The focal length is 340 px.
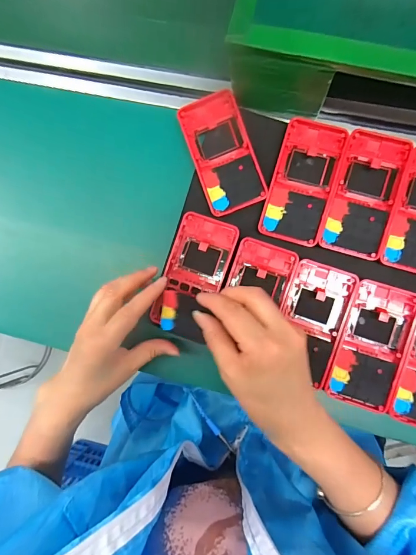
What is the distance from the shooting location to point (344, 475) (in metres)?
0.290

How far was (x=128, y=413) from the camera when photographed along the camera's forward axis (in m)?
0.416

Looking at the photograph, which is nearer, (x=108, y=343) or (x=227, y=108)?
(x=108, y=343)

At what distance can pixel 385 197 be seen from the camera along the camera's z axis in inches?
13.72

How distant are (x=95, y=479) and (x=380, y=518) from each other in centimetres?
24.6

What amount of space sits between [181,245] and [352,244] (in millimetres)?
176

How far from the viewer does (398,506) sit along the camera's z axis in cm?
29.8

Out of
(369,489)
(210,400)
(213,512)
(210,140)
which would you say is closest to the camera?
(213,512)

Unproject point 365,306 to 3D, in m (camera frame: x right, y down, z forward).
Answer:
(0.160, 0.030, 0.345)

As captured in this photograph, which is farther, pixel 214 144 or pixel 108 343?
pixel 214 144

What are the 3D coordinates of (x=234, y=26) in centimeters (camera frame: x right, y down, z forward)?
(2.1, -20.5, 27.8)

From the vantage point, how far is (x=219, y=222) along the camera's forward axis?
36.2 cm

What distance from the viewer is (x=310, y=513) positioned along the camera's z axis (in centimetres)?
30.4

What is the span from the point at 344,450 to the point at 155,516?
0.566ft

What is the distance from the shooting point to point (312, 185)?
1.164 ft

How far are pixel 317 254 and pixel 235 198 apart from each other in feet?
0.340

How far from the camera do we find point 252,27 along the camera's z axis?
0.279 metres

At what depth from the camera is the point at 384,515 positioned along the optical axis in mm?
297

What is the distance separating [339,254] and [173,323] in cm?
18.1

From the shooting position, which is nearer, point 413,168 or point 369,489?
point 369,489

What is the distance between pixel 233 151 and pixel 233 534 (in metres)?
0.347

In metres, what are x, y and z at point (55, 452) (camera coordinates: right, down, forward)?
(-0.150, 0.172, 0.334)

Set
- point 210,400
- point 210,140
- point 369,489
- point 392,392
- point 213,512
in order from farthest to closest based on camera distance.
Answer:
point 210,400 > point 210,140 > point 392,392 > point 369,489 > point 213,512
